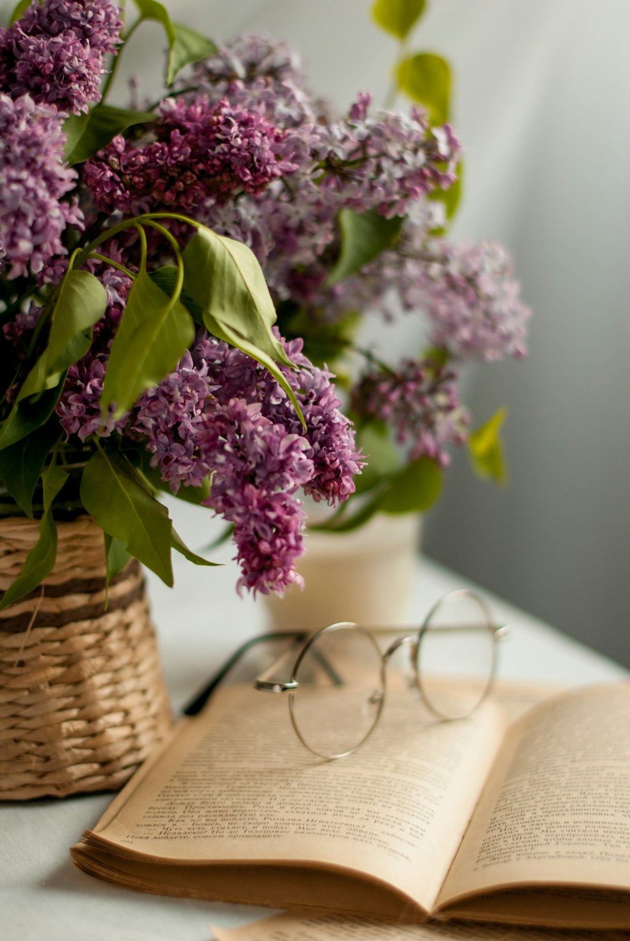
Distance of the eyeglasses at column 361, row 664 relative to the silver wire frame at column 384, row 662 (mm)? Number only.

28

